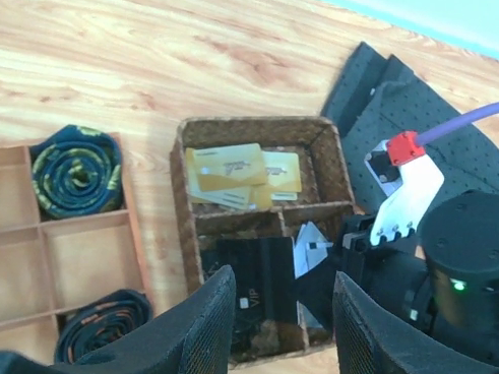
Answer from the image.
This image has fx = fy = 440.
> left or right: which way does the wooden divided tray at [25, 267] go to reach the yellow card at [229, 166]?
right
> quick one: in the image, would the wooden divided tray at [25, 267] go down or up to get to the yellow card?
up
